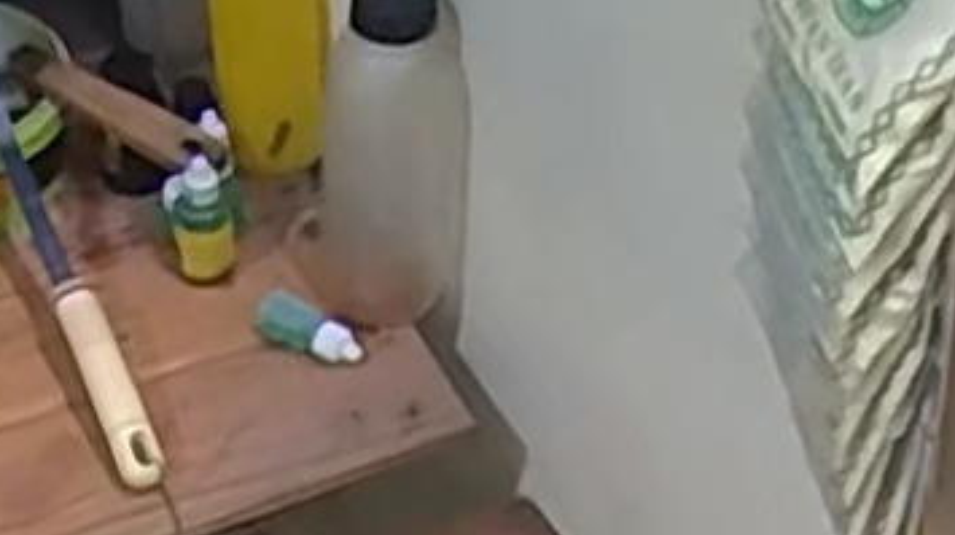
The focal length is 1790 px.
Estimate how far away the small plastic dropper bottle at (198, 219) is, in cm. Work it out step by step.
Edges: (189, 159), (221, 280)
Physical size ~ 6.6 cm
Size in pixels = sqrt((221 - 189)**2 + (280 - 159)**2) = 125 px
Depth = focal length * physical size / size in pixels = 1790 * 6.6 / 125 = 94.5 cm
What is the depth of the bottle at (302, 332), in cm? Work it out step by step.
Edges: (255, 305), (362, 359)
Physical size ~ 6.1 cm
Size in pixels = sqrt((362 - 255)**2 + (359 - 305)**2) = 120 px
Depth = focal length * physical size / size in pixels = 1790 * 6.1 / 120 = 91.0 cm
